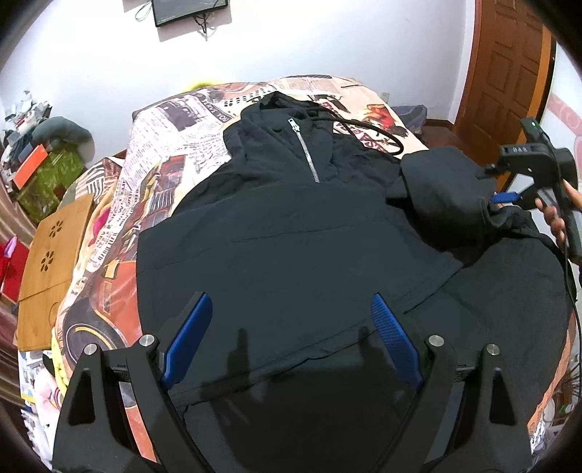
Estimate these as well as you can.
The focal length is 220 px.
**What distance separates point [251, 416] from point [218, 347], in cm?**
About 6.7 cm apart.

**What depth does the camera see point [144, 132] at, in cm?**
Estimated at 41.4 cm.

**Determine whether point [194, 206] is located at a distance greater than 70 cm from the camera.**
no

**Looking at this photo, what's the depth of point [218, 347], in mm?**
I'd say 169 mm.

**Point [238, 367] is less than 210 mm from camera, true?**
yes

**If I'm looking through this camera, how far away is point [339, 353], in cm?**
Around 15.9 cm.

